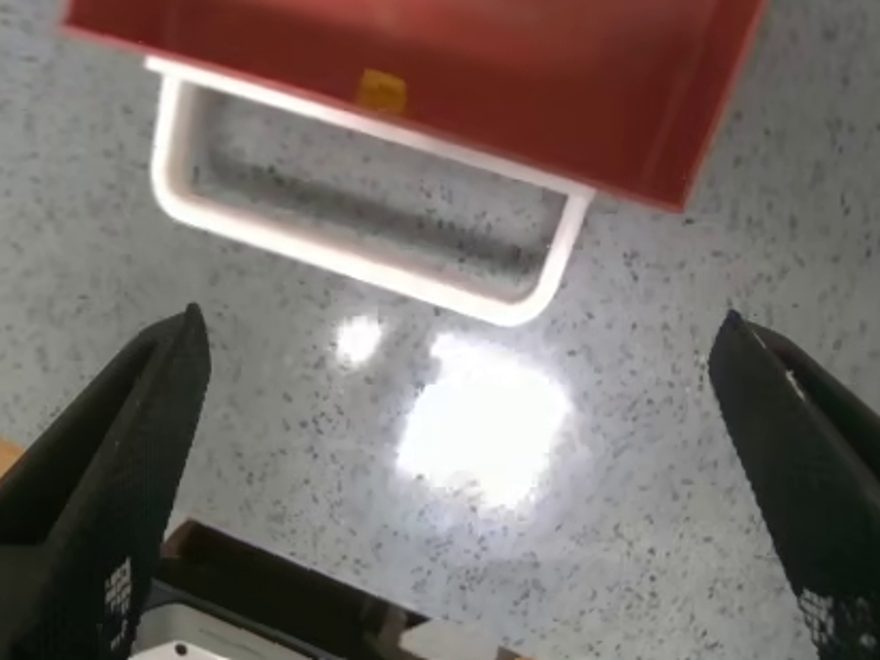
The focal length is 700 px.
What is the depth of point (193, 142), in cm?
27.8
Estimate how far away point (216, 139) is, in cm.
27.6
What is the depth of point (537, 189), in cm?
25.9
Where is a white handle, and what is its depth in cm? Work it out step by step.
Location: (295, 242)
Edge pixels: (157, 132), (565, 263)
Span in the image = √((565 - 157)² + (263 - 132)²) = 429 px
Actual span ≈ 14.7 cm
Distance = focal length · actual span / span in the image = 700 · 14.7 / 429 = 24.0 cm
